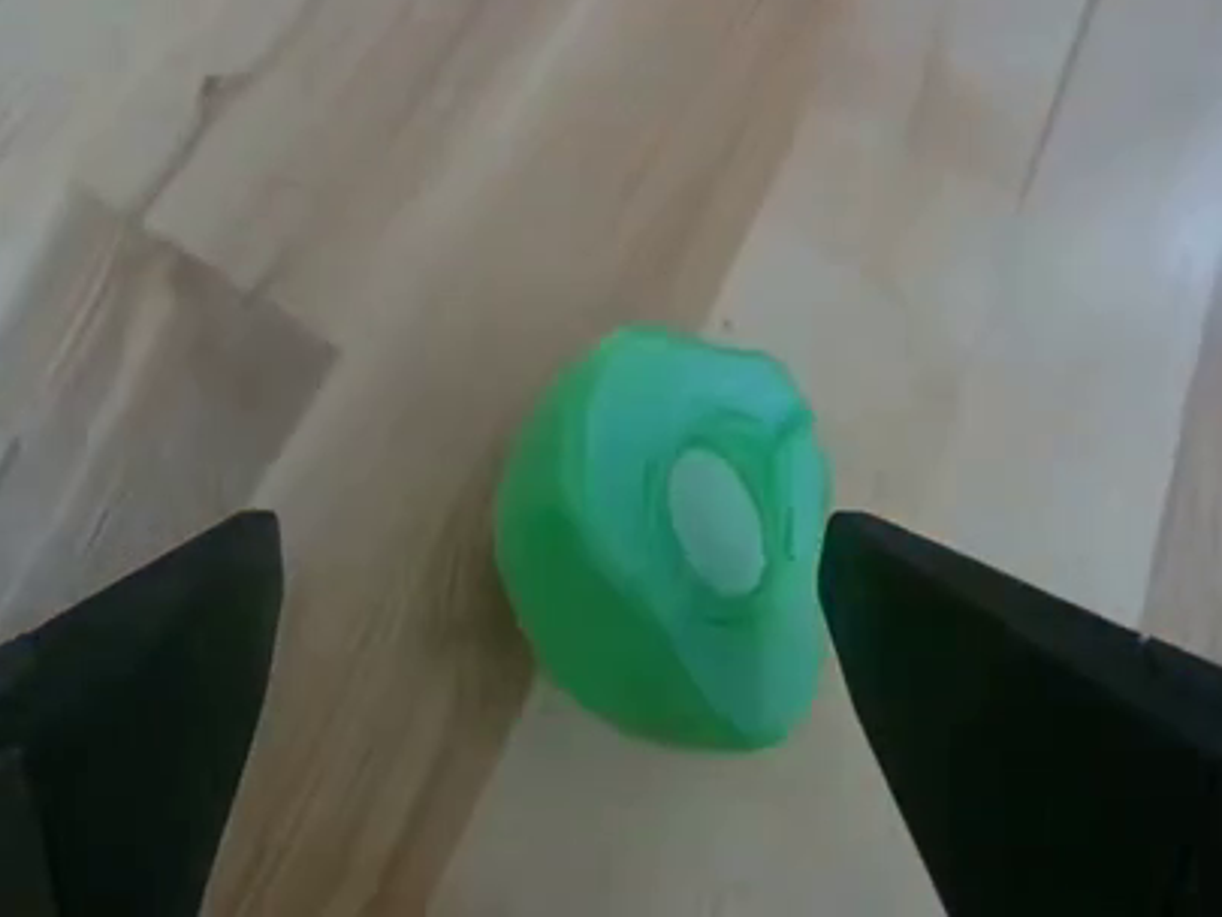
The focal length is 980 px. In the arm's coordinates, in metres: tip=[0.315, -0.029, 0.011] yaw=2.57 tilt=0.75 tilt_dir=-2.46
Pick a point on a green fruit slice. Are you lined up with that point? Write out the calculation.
Green fruit slice: pixel (671, 541)
Where the gripper would land, going straight down: (548, 564)
Error right in the picture ≈ 0.014 m
Error up in the picture ≈ 0.003 m
Picture right, in the arm's axes = (cos(yaw), sin(yaw)) = (cos(2.57), sin(2.57)) = (-0.841, 0.541)
Picture up, in the arm's axes = (-sin(yaw), cos(yaw)) = (-0.541, -0.841)
Move = error right × picture right + error up × picture up = 0.014 × (-0.841, 0.541) + 0.003 × (-0.541, -0.841) = (-0.013, 0.005) m
Goal = tip + move = (0.315, -0.029) + (-0.013, 0.005) = (0.302, -0.024) m
Length of the move = √((-0.013)² + 0.005²) = 0.014 m
Lined up (within 0.02 m)? 0.014 < 0.02, so yes
